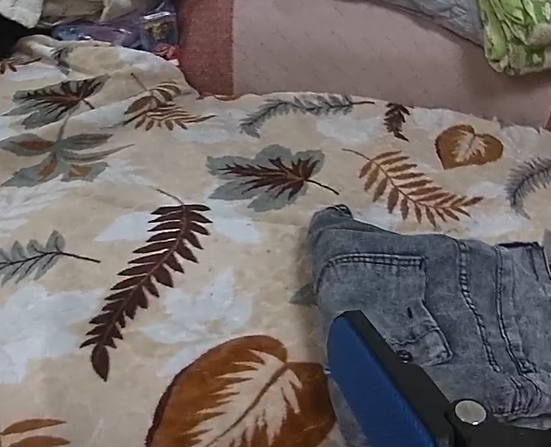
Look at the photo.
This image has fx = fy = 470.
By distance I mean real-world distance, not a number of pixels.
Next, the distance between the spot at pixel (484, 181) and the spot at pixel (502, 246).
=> approx. 20.5 centimeters
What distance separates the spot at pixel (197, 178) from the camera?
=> approx. 53.2 centimeters
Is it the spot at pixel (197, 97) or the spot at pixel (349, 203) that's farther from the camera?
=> the spot at pixel (197, 97)
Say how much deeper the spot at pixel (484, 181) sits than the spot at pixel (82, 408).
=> approx. 32.0 centimeters
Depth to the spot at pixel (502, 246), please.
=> approx. 43.1 centimeters
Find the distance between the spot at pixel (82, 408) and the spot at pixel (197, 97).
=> approx. 53.6 centimeters
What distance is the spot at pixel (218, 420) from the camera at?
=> approx. 30.4 centimeters
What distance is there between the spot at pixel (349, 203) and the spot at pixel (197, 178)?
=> approx. 17.9 centimeters
